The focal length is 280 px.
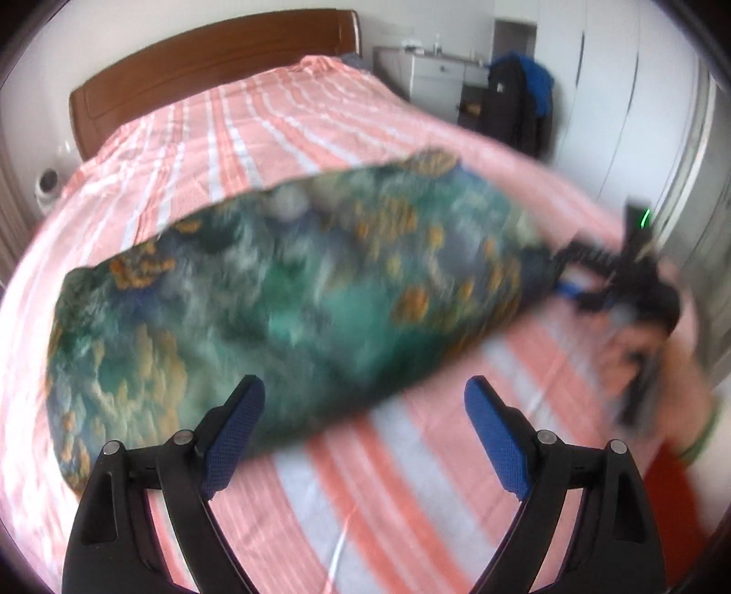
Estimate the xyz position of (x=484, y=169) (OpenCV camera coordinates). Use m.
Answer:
(0.252, -0.277, 0.498)

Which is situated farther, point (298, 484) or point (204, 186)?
point (204, 186)

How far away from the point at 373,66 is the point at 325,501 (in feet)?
7.16

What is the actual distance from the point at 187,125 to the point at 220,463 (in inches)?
51.26

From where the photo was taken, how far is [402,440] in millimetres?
210

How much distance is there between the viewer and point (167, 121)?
0.83 m

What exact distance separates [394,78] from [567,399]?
6.148 feet

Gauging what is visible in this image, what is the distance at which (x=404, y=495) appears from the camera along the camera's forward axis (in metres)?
0.18

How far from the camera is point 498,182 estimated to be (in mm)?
466

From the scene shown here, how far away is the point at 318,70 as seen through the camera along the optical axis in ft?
3.70

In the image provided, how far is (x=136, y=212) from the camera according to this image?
17.38 inches

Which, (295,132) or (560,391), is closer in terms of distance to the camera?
(560,391)

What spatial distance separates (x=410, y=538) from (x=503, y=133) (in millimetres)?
1765

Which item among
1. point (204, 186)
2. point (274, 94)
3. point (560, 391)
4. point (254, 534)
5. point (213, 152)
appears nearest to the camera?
point (254, 534)

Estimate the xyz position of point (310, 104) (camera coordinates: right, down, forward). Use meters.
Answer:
(-0.214, -0.823, 0.942)

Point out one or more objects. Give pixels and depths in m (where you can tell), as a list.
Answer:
- pink-and-white striped bed [283,124]: 0.751 m
- wooden headboard [205,64]
- white cabinet [434,77]: 1.226 m

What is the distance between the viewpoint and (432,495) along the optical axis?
179 millimetres

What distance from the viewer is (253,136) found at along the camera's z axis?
68.4 centimetres
